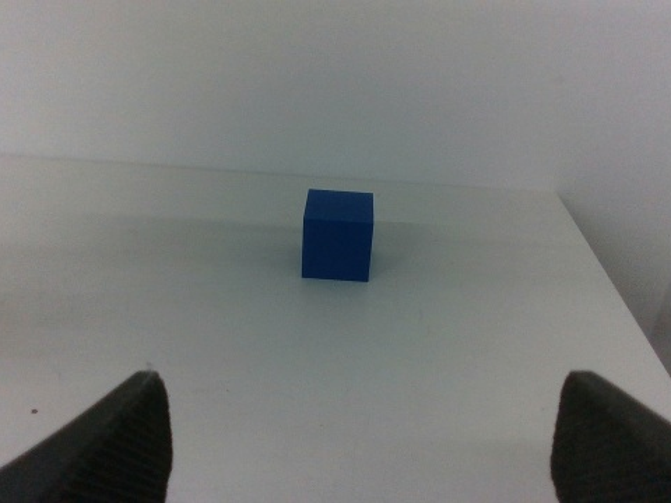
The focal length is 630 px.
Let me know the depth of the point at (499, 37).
0.583m

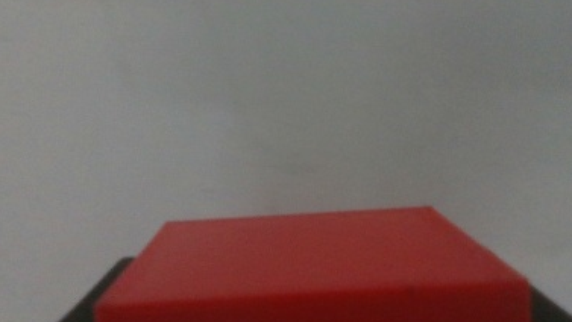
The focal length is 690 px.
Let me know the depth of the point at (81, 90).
0.179m

